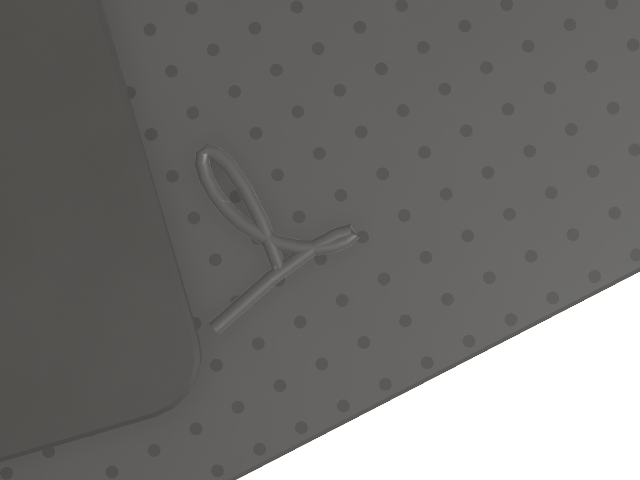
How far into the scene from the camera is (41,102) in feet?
1.446

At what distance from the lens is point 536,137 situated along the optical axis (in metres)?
0.451

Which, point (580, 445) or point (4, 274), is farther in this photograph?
point (580, 445)

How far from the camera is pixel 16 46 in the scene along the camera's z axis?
44.1 centimetres

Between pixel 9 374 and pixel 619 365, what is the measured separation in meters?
0.969

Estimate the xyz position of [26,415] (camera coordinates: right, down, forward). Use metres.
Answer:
(-0.120, 0.072, 0.439)

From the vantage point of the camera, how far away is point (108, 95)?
1.446 ft

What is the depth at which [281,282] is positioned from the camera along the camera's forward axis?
0.450 m

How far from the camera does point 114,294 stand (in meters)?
0.440

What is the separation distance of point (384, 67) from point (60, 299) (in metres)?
0.165

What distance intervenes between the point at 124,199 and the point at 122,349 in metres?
0.061

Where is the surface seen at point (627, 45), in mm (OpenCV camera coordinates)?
(129, -82, 451)

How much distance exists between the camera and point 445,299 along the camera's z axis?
450 mm

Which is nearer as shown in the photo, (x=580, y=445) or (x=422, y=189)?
(x=422, y=189)

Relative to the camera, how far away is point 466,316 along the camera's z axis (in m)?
0.450

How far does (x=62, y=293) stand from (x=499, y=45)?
208mm

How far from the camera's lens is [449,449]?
1.273 meters

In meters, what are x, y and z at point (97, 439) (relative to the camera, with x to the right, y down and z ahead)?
(-0.093, 0.083, 0.449)

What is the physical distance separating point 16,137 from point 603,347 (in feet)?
3.174

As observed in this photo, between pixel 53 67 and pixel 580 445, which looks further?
pixel 580 445

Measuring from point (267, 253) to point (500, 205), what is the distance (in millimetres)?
99
